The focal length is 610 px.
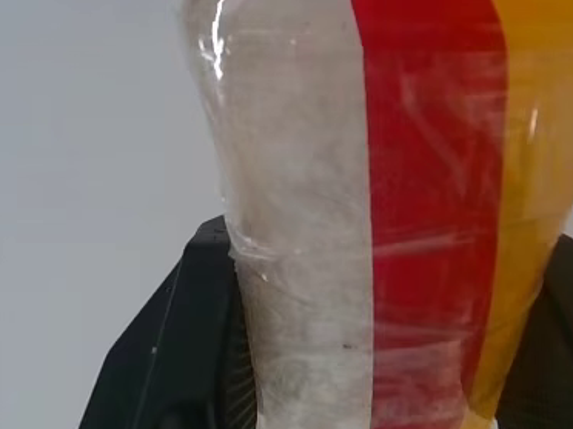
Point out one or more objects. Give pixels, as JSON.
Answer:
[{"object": "tilted bottle", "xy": [413, 154]}]

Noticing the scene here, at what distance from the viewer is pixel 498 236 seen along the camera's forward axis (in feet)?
0.206

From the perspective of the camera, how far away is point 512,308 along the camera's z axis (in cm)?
6.7

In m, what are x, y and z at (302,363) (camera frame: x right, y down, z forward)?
(0.002, 0.018, 0.075)

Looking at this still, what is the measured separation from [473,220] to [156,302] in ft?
0.117

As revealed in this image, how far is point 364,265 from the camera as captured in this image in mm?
65

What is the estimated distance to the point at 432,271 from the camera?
64mm

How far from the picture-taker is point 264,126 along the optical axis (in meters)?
0.062

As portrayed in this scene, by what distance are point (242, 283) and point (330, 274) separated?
0.012 meters

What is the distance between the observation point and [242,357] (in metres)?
0.071

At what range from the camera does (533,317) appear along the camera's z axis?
2.64 inches

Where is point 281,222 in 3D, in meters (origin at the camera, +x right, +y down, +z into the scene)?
(-0.001, 0.001, 0.066)

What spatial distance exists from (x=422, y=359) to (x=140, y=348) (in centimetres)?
3.2

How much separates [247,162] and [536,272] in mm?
34

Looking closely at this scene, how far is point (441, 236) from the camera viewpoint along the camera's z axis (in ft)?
0.204
